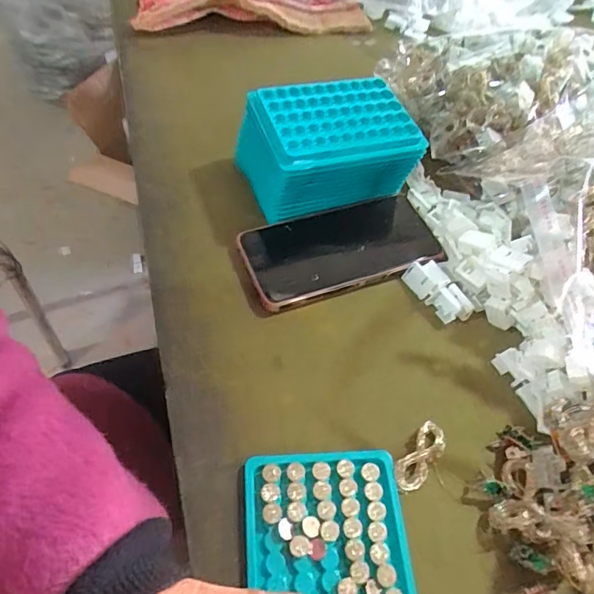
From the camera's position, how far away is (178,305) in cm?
37.2

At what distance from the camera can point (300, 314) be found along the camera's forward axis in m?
0.372

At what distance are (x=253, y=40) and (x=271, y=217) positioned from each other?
329 mm

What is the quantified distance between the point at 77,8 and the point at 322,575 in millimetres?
1667

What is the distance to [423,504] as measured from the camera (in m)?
0.307

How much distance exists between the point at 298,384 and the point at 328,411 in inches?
1.11

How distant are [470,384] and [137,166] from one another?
1.113 ft

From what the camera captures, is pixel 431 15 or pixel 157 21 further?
pixel 431 15

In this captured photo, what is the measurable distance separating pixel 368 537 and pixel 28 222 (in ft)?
3.984

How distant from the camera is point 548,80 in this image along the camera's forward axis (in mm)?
446

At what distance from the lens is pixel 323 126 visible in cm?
38.6

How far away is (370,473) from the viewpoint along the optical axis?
0.305 metres

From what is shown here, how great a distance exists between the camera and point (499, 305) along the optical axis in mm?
376

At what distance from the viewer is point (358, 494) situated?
0.299 meters

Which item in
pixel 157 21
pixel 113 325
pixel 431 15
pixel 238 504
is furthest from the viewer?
pixel 113 325

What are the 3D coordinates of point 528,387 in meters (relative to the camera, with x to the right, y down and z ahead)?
(0.173, 0.067, 0.357)

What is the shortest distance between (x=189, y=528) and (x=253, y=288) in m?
0.173

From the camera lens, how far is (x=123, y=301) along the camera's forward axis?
1161mm

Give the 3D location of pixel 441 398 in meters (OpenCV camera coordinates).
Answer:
(0.105, 0.074, 0.349)

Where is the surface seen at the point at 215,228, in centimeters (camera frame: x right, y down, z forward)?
(-6.9, -5.8, 40.5)

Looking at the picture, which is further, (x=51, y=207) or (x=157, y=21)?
(x=51, y=207)

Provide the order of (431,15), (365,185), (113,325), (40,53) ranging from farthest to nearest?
(40,53)
(113,325)
(431,15)
(365,185)

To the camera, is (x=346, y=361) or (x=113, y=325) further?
(x=113, y=325)
